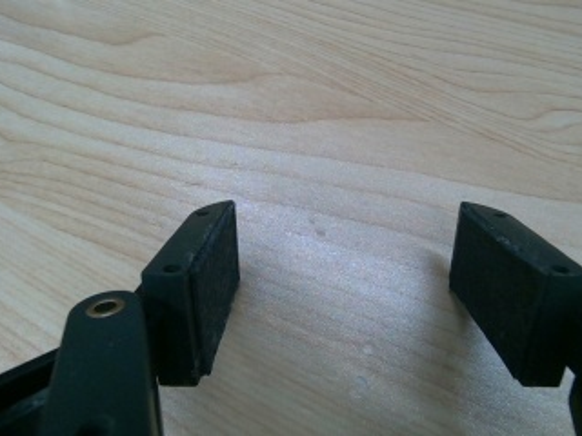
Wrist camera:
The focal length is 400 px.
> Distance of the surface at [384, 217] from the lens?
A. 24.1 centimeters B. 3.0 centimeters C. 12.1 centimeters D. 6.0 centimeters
C
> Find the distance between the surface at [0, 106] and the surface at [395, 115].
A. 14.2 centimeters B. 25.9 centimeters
A
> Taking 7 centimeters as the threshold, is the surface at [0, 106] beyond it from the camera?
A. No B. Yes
B
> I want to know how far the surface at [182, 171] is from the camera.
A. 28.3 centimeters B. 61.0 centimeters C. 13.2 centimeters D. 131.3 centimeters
C
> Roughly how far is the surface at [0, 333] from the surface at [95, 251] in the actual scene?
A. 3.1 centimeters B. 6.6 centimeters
A
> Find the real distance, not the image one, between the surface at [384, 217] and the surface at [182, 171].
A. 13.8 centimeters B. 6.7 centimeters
B
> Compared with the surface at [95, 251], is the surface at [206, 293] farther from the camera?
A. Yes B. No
B
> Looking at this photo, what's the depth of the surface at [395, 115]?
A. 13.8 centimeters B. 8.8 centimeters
A
